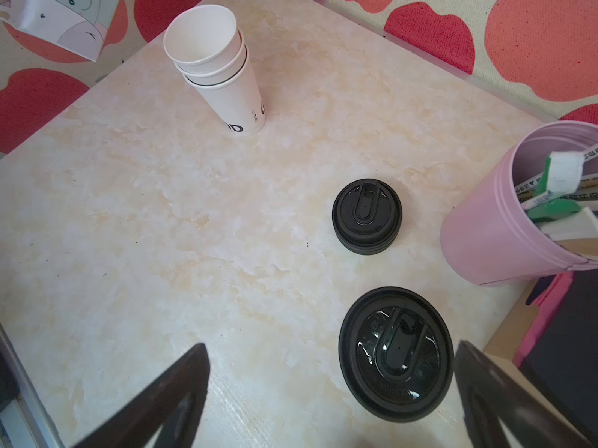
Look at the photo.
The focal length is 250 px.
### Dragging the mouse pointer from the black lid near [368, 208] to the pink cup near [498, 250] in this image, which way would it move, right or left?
Right

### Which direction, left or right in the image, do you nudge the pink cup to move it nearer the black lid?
Left

